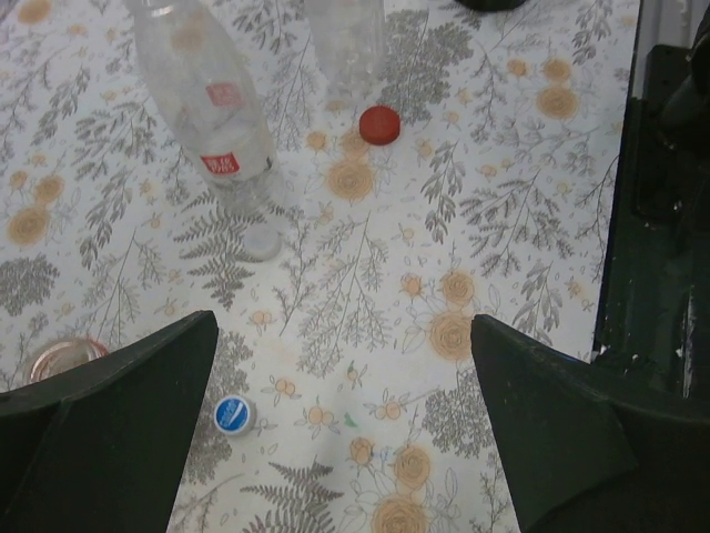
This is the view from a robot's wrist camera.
Which direction, as seen by the camera, would carry the red cap at (x=378, y=121) toward the bottle at (x=198, y=80) rather than away from it: right or left?
left

If the bottle at (x=198, y=80) is nudged a bit to the left in the camera view, does the horizontal gap between it and the red cap at (x=378, y=121) shrink?
no

